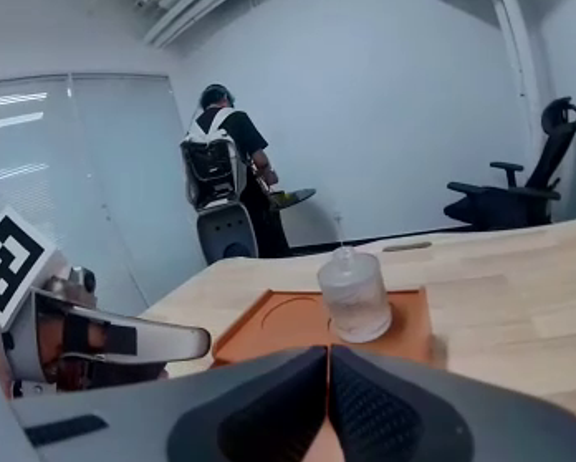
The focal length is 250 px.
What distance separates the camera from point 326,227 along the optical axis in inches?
94.55

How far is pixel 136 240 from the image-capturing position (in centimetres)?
208.8

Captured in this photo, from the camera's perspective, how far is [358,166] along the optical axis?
202.0cm

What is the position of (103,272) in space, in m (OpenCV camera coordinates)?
(-1.503, 0.336, 1.842)

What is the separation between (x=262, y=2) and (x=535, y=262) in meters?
2.74

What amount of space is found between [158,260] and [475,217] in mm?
2503

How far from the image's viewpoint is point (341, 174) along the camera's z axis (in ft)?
6.95

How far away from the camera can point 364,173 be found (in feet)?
6.62

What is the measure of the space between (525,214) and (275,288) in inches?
50.02

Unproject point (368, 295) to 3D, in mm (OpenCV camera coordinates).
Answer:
(76, 62, 227)

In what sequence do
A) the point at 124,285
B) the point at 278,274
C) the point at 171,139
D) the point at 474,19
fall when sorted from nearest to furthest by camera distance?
the point at 278,274 → the point at 474,19 → the point at 124,285 → the point at 171,139

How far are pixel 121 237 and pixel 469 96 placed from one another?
116.71 inches

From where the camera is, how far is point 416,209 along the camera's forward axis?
191.3cm

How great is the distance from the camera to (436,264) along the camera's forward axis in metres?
0.43

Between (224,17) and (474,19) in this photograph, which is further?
(224,17)

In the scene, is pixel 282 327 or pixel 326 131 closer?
pixel 282 327

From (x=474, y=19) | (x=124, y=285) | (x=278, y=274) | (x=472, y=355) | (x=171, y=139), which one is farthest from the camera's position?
(x=171, y=139)

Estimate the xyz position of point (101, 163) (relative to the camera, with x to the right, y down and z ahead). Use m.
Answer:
(-1.576, -0.548, 1.868)

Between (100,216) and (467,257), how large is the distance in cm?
238.1

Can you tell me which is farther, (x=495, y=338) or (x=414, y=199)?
(x=414, y=199)

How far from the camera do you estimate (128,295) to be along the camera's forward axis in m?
1.98

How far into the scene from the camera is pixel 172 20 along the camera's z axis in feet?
6.21

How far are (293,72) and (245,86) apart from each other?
0.52 m
